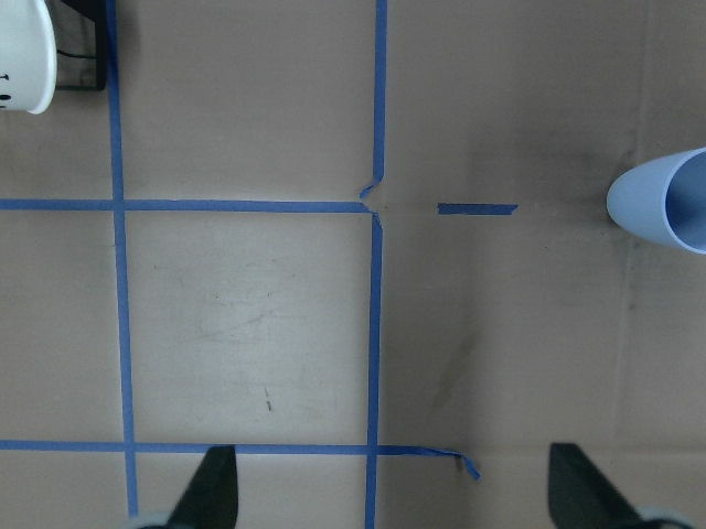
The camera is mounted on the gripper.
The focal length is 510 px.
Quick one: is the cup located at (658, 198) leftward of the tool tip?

no

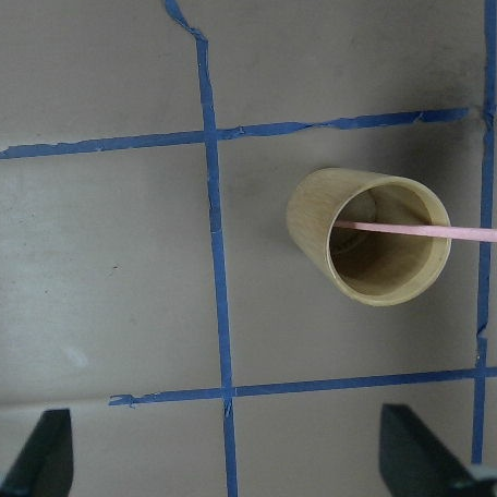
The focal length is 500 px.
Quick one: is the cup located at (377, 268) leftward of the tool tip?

no

